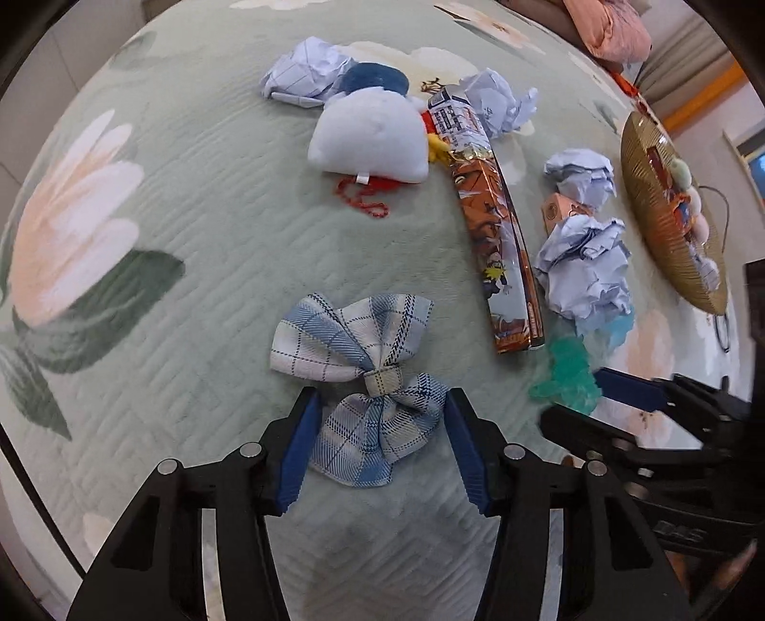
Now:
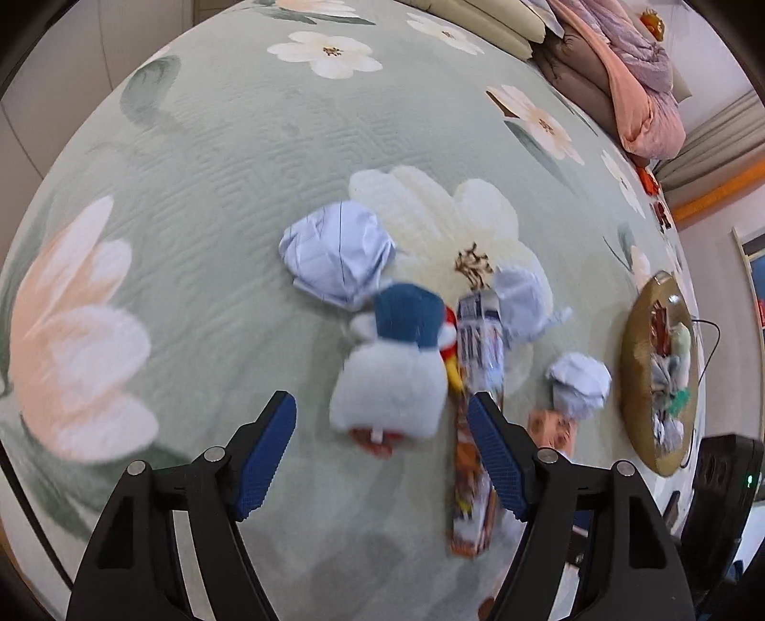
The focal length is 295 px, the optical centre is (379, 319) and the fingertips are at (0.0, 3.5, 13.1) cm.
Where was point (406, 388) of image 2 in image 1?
[379, 111]
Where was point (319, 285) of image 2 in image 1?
[294, 90]
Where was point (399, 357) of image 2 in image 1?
[367, 92]
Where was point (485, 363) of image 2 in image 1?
[464, 126]
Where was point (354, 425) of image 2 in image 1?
[335, 161]
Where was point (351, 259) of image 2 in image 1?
[318, 66]
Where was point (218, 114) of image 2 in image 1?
[196, 43]
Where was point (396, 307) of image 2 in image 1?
[357, 70]
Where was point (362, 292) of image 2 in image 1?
[331, 85]
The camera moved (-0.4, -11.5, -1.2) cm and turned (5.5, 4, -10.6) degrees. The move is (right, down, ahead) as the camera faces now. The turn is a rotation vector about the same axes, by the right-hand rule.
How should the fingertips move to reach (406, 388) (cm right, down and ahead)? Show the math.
Match in image 1: (379, 111)
Lens distortion: too large to triangulate
Depth by eye ≈ 13.3 cm
Right of the camera = (x - centre x) * depth / focal length = (406 - 379) * 13.3 / 295 = 1.2 cm
Down from the camera = (y - centre y) * depth / focal length = (388 - 319) * 13.3 / 295 = 3.1 cm
Offset = (right, down, depth) - fingertips = (1.2, 3.1, 13.3) - (0.0, 3.5, 13.1) = (1.2, -0.4, 0.2) cm
Between the fingers? yes
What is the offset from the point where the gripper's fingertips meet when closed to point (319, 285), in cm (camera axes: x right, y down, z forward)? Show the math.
Match in image 1: (294, 90)
Lens distortion: too large to triangulate
Depth by eye ≈ 15.4 cm
Right of the camera = (x - centre x) * depth / focal length = (319 - 379) * 15.4 / 295 = -3.1 cm
Down from the camera = (y - centre y) * depth / focal length = (285 - 319) * 15.4 / 295 = -1.8 cm
Offset = (right, down, depth) - fingertips = (-3.1, -1.8, 15.4) - (0.0, 3.5, 13.1) = (-3.1, -5.3, 2.3) cm
Between the fingers? no
